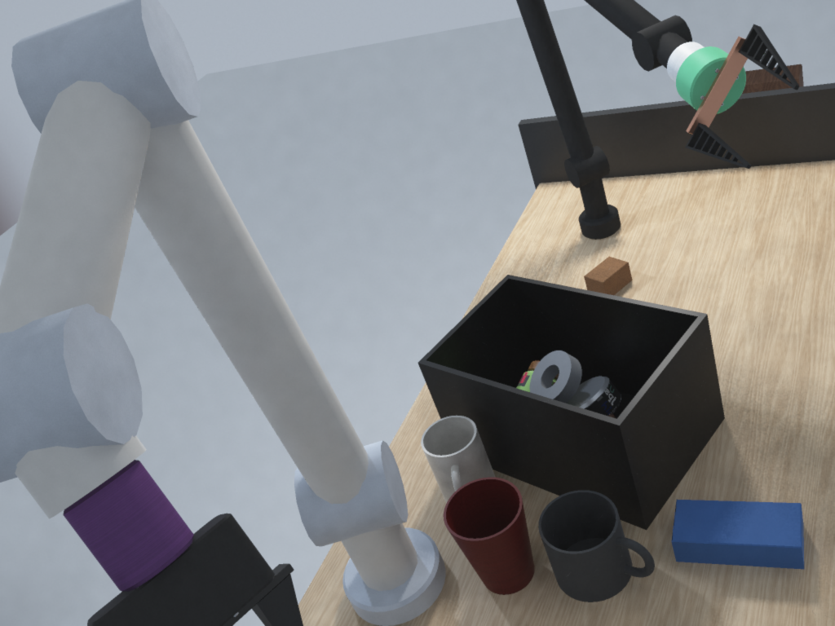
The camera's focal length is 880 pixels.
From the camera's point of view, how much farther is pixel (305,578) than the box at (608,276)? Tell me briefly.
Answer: I'd say 101 centimeters.
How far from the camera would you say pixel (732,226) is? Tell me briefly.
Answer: 146 centimeters or so.
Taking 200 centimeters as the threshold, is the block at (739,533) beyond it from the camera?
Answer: No.
